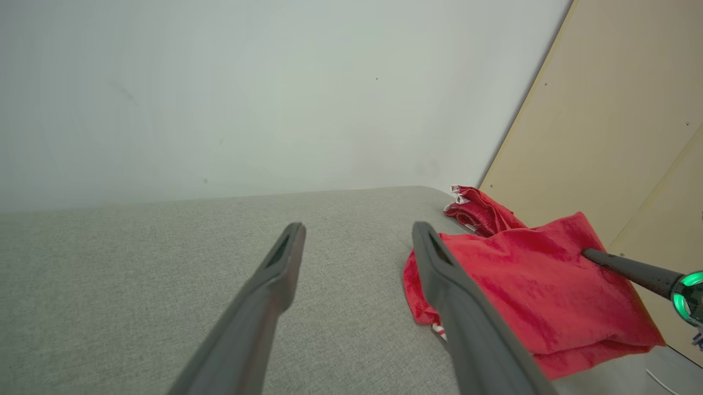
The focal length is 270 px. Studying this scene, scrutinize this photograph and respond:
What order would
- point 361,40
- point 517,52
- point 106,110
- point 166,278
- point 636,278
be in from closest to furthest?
1. point 166,278
2. point 636,278
3. point 106,110
4. point 361,40
5. point 517,52

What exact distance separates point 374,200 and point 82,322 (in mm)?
392

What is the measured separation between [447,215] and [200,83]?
52.6 cm

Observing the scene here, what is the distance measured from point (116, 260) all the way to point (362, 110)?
656mm

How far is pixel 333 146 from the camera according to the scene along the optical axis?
2.432ft

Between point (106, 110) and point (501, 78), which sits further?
point (501, 78)

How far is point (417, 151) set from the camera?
968mm

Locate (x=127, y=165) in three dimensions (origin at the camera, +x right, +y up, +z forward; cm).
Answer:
(-42.1, 8.2, 48.2)

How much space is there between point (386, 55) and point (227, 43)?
0.407m

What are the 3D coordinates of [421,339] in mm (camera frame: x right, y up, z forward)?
(58, -111, 224)

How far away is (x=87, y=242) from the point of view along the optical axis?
0.739ft

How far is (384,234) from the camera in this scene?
0.362 metres

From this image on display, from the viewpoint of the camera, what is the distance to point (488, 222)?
42.7 cm

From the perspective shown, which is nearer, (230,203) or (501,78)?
(230,203)

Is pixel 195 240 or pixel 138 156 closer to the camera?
pixel 195 240

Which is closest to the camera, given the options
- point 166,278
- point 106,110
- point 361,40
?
point 166,278

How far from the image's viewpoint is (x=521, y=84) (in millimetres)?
1132

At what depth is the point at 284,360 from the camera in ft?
0.582

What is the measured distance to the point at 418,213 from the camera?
0.464m

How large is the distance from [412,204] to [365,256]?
0.239 m

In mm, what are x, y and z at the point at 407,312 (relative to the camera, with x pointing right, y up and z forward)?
(51, -96, 246)

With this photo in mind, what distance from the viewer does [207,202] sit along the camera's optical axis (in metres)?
0.344

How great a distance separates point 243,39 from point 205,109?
15.3 cm
